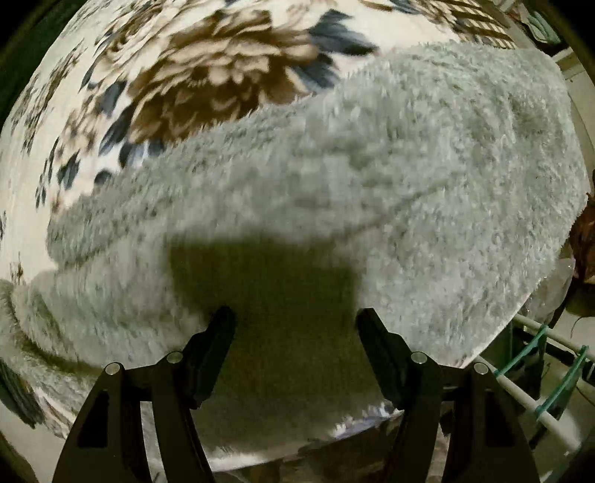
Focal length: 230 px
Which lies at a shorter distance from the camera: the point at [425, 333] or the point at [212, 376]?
the point at [212, 376]
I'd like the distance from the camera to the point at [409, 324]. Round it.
5 inches
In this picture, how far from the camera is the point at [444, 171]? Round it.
5 inches
